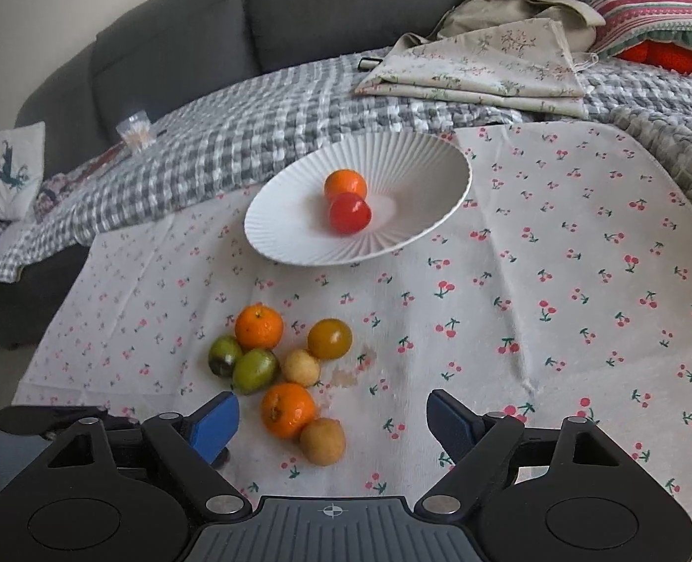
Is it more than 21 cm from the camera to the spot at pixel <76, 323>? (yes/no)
Yes.

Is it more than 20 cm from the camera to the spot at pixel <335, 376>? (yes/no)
Yes.

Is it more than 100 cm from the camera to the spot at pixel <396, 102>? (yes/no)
No.

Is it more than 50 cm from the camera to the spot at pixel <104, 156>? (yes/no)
Yes.

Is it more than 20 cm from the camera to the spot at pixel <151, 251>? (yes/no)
Yes.

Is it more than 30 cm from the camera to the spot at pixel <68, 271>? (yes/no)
Yes.

